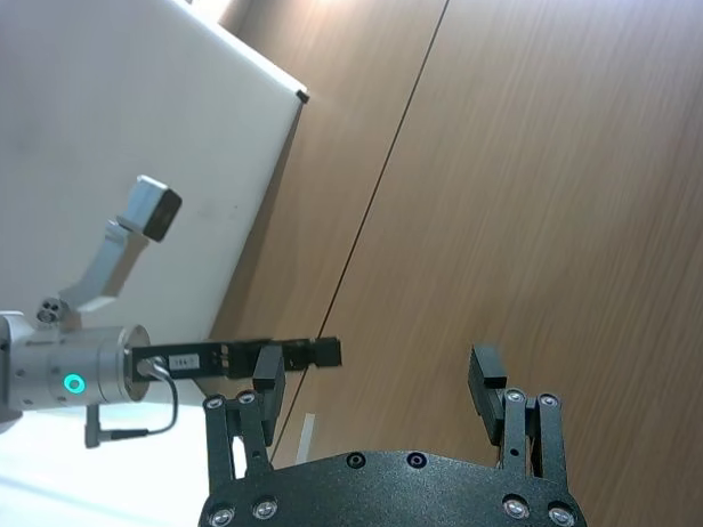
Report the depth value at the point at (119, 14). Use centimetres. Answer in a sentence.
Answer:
Looking through the camera, the point at (119, 14) is about 69.1 cm away.
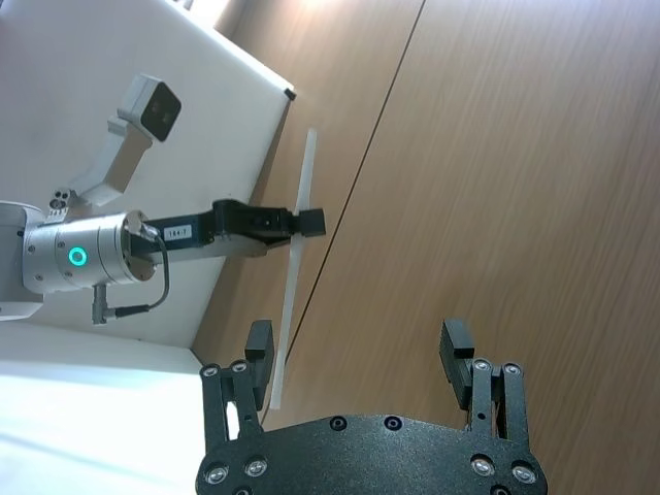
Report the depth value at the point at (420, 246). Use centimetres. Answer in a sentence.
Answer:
Looking through the camera, the point at (420, 246) is about 55.3 cm away.
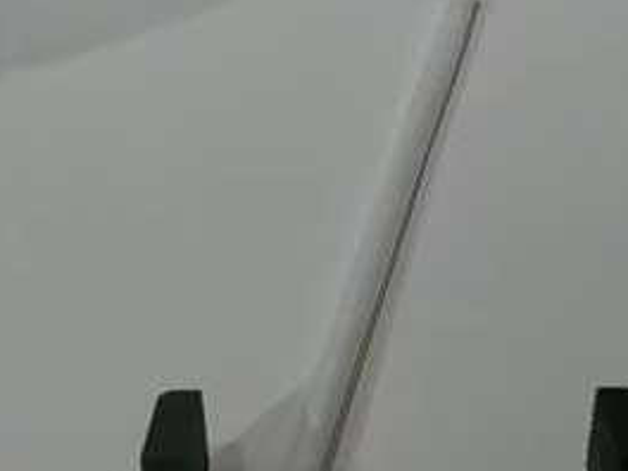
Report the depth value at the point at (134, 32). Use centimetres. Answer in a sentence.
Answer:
Looking through the camera, the point at (134, 32) is about 28.4 cm away.
